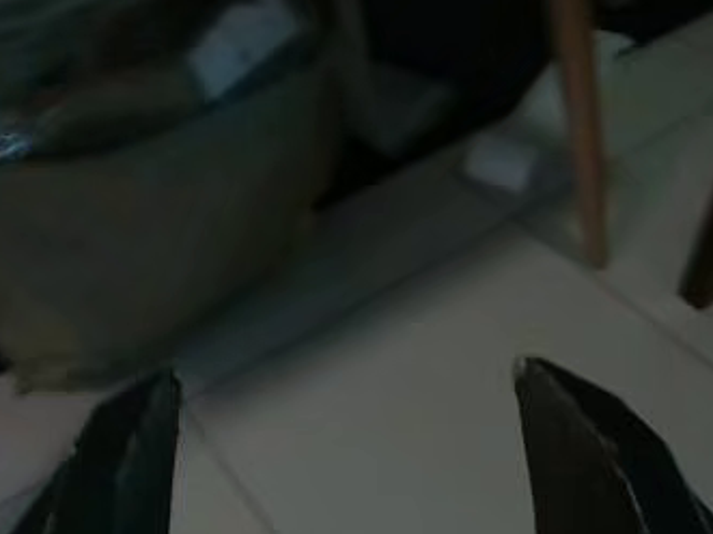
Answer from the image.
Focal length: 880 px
<question>Distance from camera to pixel [565, 274]: does it exceed 190 cm?</question>
<answer>No.</answer>
<question>Distance from camera to pixel [309, 59]: does it exceed 200 cm?</question>
<answer>No.</answer>
<question>Distance from camera to pixel [199, 141]: does it exceed 30 cm?</question>
<answer>Yes.</answer>
<question>Distance from camera to pixel [72, 347]: does it exceed 200 cm?</question>
<answer>No.</answer>
<question>Distance from camera to pixel [569, 203]: does it exceed 60 cm?</question>
<answer>Yes.</answer>
